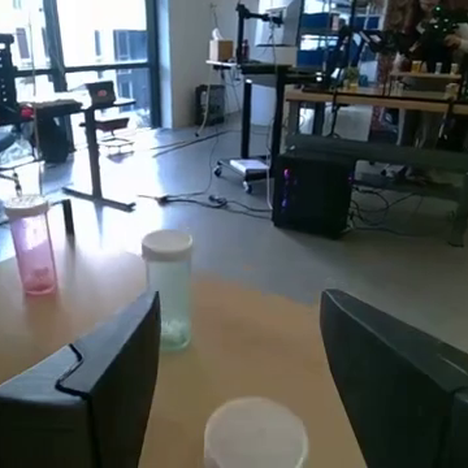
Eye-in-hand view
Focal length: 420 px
Question: In the left-right direction, how far is the pink bottle seen at (33,243) from the fingers? Measure in centimeters. Format: JSON Positive means right.
Answer: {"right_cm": -12.3}

Question: Please give the three-axis offset from the jaws to the white-capped bottle seen at (254,430). Measure in centimeters. Format: JSON Count right and down and forward as positive.
Answer: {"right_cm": 0.2, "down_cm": 3.1, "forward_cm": -1.2}

Question: Camera distance of the pink bottle seen at (33,243)? Measure in centimeters. Format: JSON
Answer: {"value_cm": 26.9}

